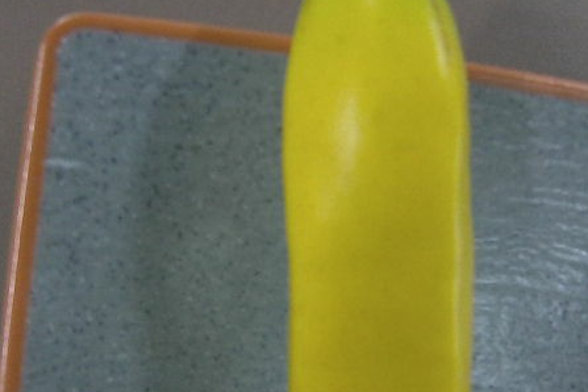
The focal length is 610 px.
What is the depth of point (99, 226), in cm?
12.7
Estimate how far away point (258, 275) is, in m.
0.144
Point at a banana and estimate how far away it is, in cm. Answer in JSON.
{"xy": [375, 92], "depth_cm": 10.5}
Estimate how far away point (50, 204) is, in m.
0.122
